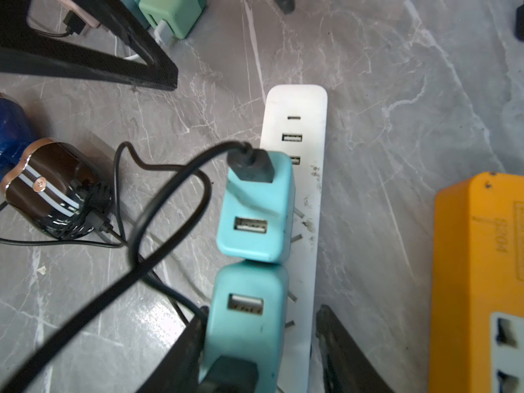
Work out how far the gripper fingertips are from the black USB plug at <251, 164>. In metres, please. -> 0.062 metres, roughly.
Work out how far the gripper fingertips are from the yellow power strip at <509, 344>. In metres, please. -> 0.103 metres, roughly.
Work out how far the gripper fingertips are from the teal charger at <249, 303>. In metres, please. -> 0.022 metres, roughly.
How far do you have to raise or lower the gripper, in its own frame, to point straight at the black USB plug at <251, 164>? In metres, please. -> It's 0.061 metres up in the gripper's frame.
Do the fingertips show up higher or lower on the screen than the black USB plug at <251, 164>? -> In the picture, the fingertips appear lower than the black USB plug at <251, 164>.
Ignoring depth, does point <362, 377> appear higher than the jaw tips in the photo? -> No.
